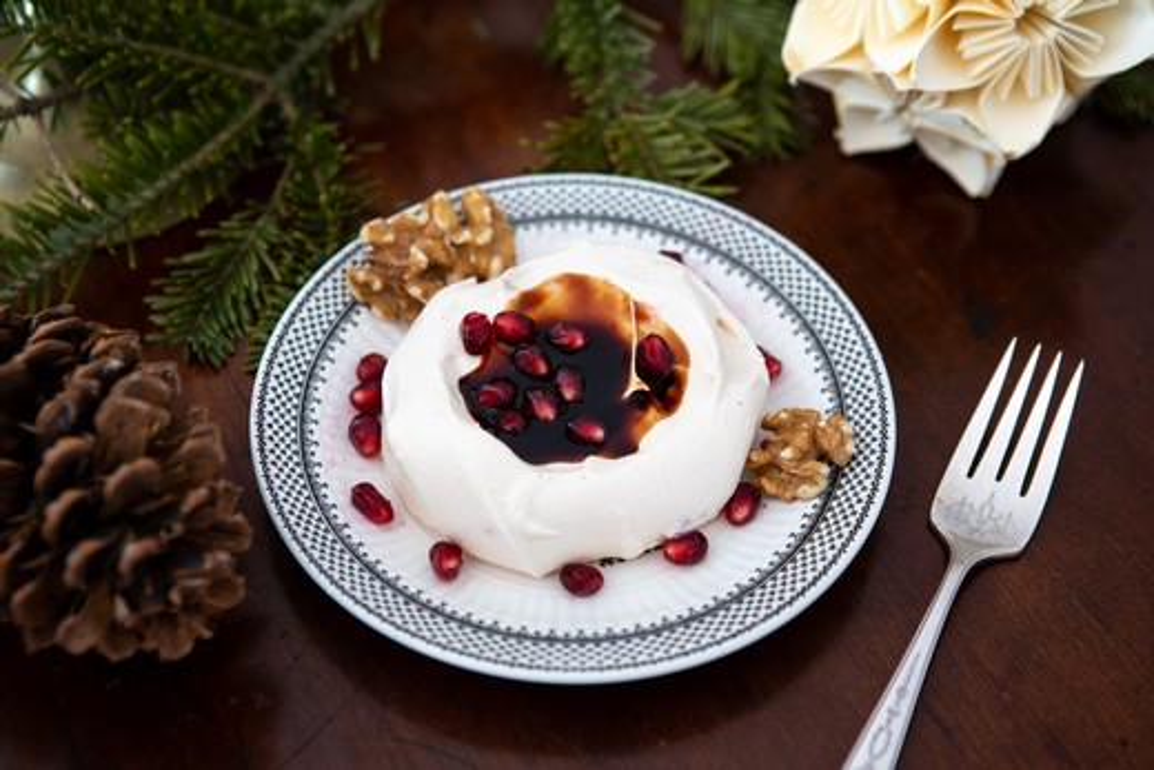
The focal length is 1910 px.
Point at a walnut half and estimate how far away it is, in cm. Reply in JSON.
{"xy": [431, 251], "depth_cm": 54.5}
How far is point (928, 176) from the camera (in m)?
0.61
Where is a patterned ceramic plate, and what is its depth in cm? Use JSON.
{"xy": [646, 584], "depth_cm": 49.7}
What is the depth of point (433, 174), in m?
0.61
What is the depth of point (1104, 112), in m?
0.63
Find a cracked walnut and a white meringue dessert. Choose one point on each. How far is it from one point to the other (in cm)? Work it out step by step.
Cracked walnut: at (800, 451), depth ≈ 50.6 cm
White meringue dessert: at (524, 440), depth ≈ 49.7 cm
Difference across the image ≈ 7.3 cm
Depth difference = 50.6 − 49.7 = 0.9 cm
Distance = √(difference across the image² + depth difference²) = √(7.3² + 0.9²) = 7.4 cm
